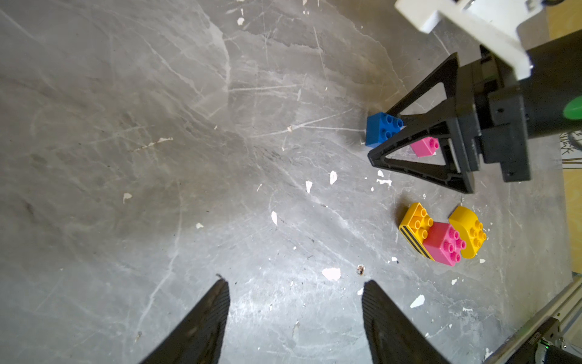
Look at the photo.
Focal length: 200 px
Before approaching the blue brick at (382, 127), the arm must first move 9.1 cm right and 3.6 cm up.
